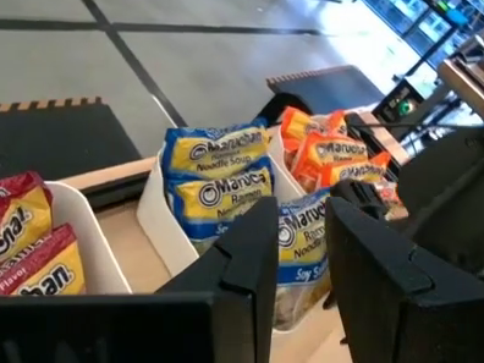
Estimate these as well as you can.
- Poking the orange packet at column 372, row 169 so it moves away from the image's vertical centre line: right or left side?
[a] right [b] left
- [b]
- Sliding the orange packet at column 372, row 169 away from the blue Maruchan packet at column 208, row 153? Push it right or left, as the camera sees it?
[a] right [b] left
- [a]
